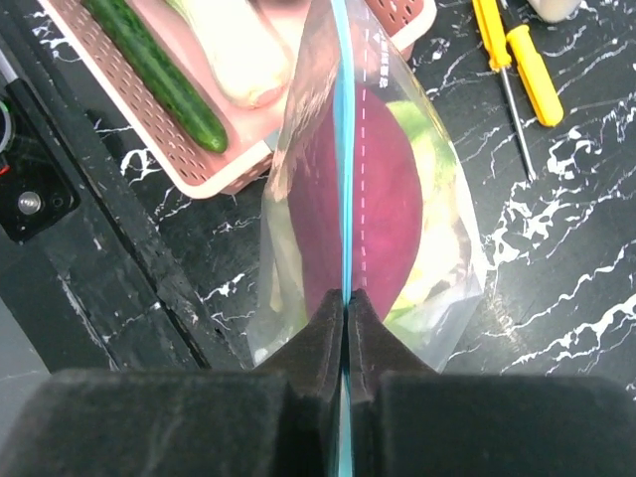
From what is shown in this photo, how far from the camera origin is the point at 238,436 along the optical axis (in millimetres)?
32

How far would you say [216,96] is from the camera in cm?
37.1

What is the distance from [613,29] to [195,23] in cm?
33.4

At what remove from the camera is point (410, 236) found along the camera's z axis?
15.7 centimetres

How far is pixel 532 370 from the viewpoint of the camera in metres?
0.342

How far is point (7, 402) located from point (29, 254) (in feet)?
0.441

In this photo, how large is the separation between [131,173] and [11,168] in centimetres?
10.6

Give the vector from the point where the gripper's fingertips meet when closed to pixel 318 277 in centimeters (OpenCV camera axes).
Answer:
(-0.9, -0.7, 0.6)

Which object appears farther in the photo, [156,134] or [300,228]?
[156,134]

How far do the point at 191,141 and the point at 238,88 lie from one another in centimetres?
7.1

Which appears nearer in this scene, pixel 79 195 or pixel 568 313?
pixel 568 313

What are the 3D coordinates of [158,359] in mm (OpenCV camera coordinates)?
(-139, 106, 388)

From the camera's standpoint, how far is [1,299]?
40.4 cm

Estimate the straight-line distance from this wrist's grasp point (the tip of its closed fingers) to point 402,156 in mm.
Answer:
55

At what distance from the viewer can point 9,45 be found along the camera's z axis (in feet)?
1.348

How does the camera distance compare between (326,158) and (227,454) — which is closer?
(227,454)

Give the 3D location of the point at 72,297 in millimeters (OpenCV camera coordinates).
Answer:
(-216, 52, 394)

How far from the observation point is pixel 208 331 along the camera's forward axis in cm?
38.3

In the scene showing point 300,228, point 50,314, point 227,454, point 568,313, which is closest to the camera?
point 227,454

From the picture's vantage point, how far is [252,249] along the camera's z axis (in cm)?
37.5

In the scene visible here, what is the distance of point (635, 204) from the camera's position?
0.331m

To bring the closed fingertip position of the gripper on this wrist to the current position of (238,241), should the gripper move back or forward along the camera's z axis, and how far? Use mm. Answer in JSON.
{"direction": "forward", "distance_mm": 228}

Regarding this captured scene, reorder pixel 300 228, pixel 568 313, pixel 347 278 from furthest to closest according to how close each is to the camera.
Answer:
pixel 568 313
pixel 300 228
pixel 347 278

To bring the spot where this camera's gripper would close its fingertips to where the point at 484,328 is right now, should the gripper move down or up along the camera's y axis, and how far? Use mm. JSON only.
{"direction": "down", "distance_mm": 54}

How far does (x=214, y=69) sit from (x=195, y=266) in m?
0.163

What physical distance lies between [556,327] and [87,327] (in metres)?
0.402

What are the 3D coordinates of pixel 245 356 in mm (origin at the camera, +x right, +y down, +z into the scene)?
(-62, 102, 377)
